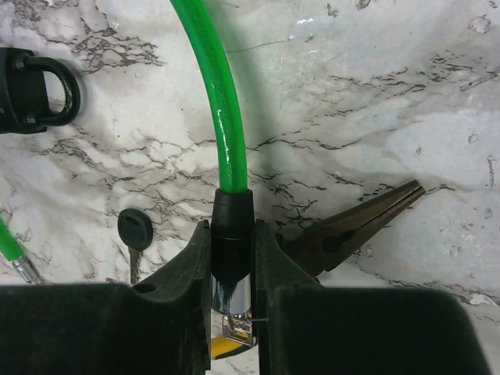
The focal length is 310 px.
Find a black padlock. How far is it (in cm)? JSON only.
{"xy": [26, 113], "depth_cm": 19.5}
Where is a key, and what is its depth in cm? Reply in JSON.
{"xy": [134, 223], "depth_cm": 20.1}
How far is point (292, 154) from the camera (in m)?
0.147
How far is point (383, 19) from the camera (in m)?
0.117
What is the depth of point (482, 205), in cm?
12.1
